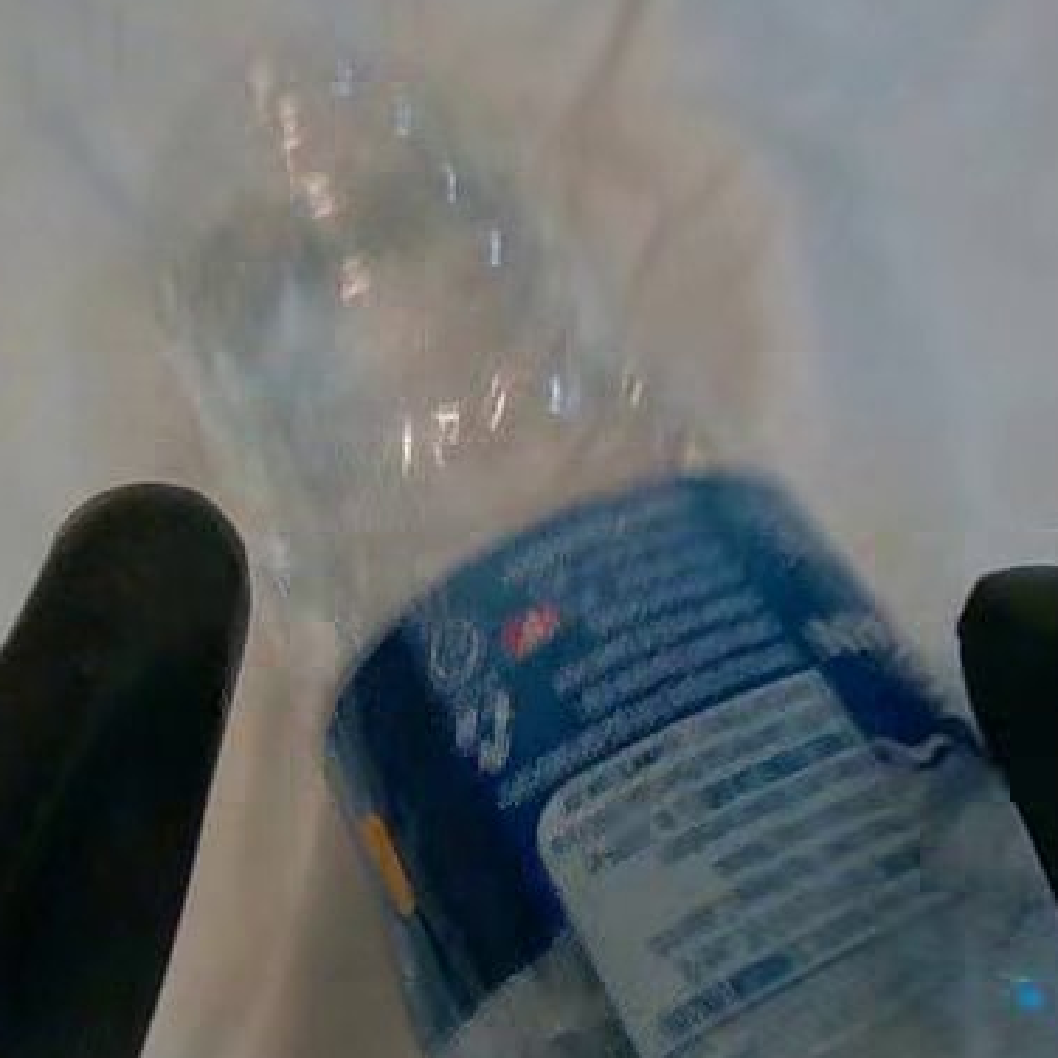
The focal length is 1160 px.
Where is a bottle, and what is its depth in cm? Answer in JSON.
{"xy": [718, 907], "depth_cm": 9.4}
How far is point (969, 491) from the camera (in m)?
0.163
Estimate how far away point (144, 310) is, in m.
0.201
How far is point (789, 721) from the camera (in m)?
0.101
